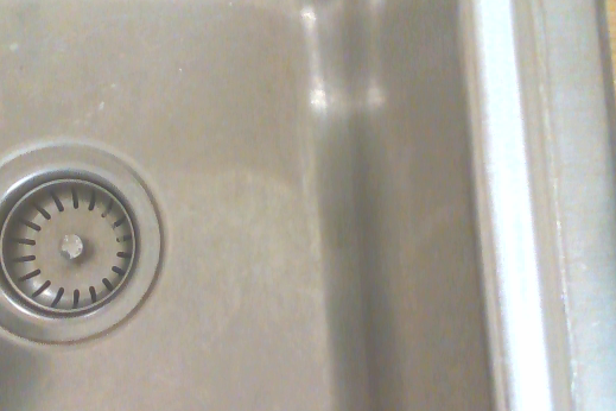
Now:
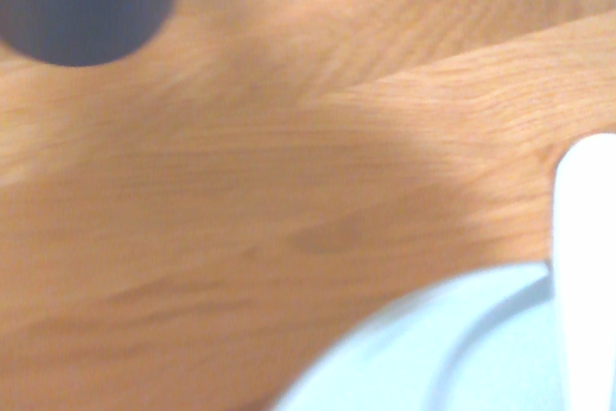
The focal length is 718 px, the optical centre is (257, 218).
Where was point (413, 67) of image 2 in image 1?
out of view
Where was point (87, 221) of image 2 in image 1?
out of view
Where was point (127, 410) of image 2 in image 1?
out of view
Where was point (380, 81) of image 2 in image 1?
out of view
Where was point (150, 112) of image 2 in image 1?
out of view
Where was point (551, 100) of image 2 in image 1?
out of view
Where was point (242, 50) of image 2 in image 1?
out of view
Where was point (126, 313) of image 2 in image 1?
out of view
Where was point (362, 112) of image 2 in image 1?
out of view
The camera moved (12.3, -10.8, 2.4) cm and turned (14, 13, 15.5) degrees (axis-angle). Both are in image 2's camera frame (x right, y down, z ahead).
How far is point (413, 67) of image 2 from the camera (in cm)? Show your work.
In image 1: out of view, so can't triangulate
Depth ≈ 30.2 cm
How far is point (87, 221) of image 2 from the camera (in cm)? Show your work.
In image 1: out of view, so can't triangulate
Depth ≈ 25.6 cm
